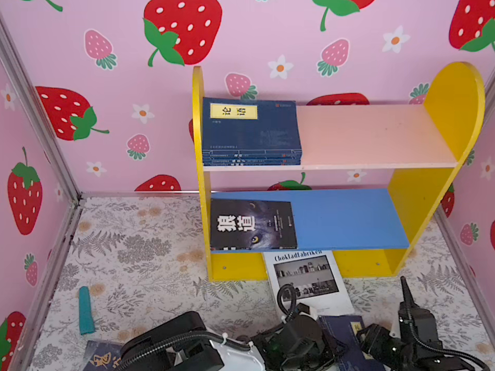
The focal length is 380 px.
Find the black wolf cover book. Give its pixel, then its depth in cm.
(237, 224), 95.4 cm
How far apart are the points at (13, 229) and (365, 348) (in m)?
0.889
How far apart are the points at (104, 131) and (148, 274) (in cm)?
43.6
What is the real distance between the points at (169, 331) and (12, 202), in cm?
65.3
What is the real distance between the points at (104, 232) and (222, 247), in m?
0.426
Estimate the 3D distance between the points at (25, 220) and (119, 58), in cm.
48.8
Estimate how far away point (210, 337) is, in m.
0.550
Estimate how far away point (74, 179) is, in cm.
123.0
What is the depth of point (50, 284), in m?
1.070
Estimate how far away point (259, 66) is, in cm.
96.1
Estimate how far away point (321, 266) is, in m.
1.007
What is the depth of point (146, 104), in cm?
104.3
